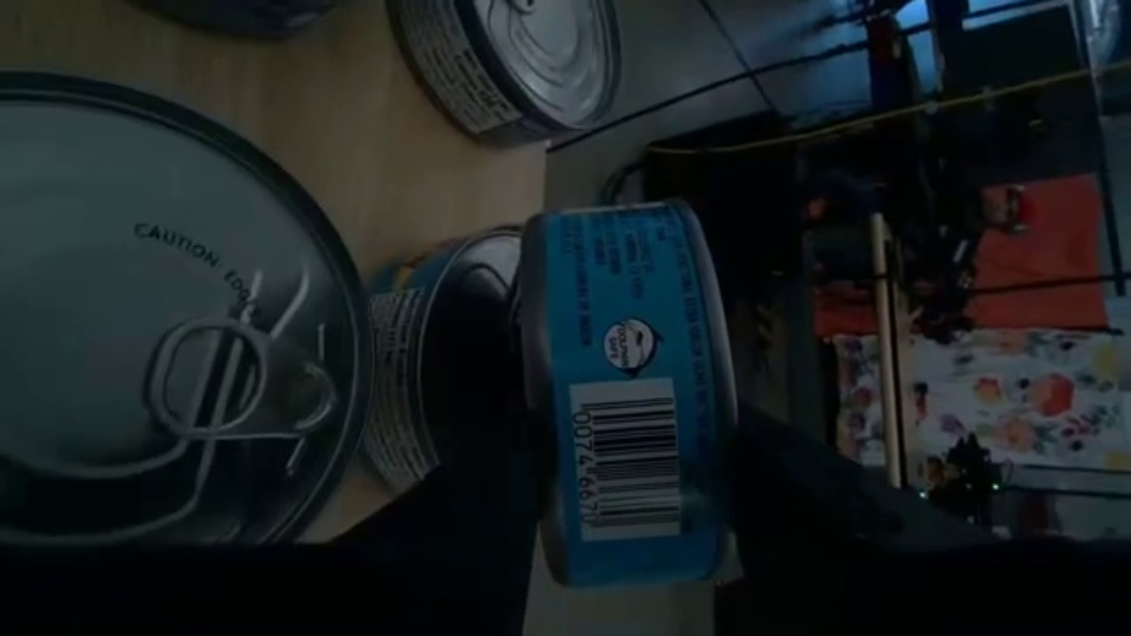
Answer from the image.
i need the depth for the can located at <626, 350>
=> It's 9.5 centimetres away.
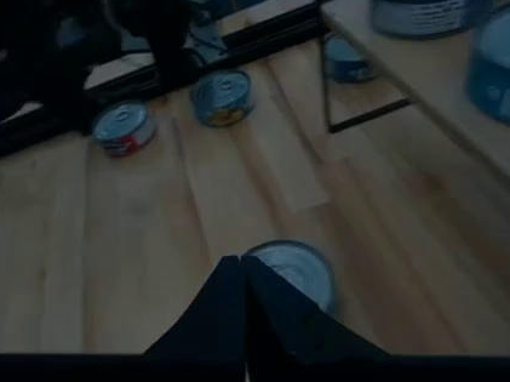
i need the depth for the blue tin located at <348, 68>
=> It's 49.2 centimetres away.
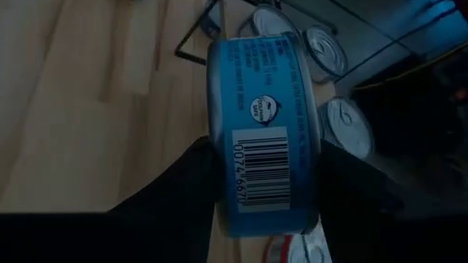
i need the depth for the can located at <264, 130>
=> It's 9.5 centimetres away.
